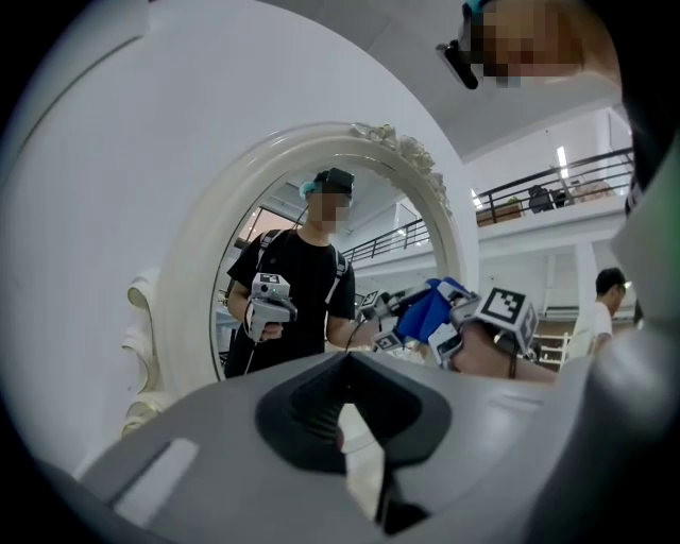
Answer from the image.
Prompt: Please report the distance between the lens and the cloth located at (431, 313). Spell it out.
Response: twenty-eight centimetres

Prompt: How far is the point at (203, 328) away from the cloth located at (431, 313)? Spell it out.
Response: thirty-five centimetres

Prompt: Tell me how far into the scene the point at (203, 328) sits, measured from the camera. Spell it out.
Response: thirteen centimetres

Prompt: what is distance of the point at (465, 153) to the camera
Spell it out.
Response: two hundred thirty-nine centimetres

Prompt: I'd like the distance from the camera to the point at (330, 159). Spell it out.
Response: twenty-four centimetres

